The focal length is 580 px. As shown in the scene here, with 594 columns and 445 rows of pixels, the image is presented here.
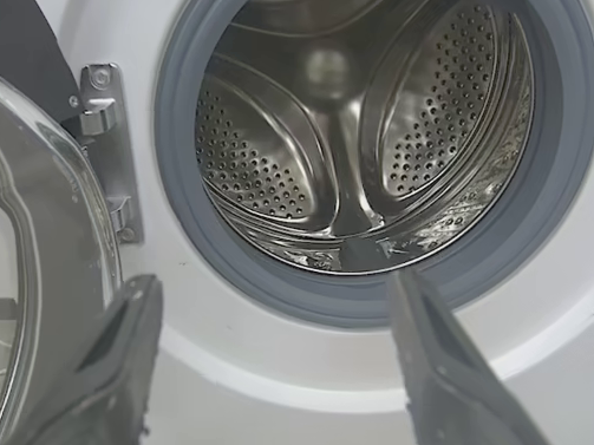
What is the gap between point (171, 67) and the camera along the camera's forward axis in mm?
424

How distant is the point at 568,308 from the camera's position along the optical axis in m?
0.513

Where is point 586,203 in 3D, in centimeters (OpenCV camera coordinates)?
(23.6, -1.5, 48.0)

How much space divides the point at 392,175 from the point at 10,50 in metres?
0.614

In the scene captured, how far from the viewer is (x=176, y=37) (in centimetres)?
41.8

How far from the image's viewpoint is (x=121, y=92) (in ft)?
1.405

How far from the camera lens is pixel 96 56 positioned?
0.421m

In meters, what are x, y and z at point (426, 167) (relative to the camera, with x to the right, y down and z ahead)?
(0.181, -0.078, 0.830)

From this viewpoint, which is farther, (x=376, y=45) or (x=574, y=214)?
(x=376, y=45)

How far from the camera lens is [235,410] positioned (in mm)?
523

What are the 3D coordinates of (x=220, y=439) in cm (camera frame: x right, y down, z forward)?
(-7.3, 20.5, 53.6)

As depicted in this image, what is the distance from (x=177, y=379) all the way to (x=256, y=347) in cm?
7.5

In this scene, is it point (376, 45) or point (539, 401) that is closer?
point (539, 401)

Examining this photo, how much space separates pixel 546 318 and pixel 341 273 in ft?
0.608

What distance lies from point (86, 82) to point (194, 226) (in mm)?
135

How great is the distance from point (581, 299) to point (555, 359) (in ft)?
0.190

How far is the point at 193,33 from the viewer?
0.417 metres

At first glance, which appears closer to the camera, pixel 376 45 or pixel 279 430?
pixel 279 430

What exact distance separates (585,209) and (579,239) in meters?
0.026

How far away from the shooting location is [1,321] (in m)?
0.313

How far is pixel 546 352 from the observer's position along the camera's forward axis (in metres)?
0.512
